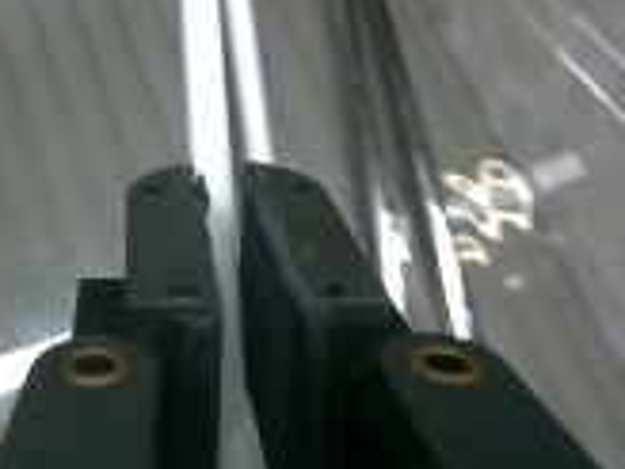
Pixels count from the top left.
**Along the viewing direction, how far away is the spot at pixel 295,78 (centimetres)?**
It's 20.4 centimetres away.

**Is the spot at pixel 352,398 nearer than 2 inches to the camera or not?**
No

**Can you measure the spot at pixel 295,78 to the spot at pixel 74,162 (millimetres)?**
Just about 58 millimetres.

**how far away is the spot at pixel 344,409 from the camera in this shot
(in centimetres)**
7.4 centimetres from the camera.

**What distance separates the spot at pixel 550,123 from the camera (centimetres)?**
The spot at pixel 550,123 sits about 21.8 centimetres away.

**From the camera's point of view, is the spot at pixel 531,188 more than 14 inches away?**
No

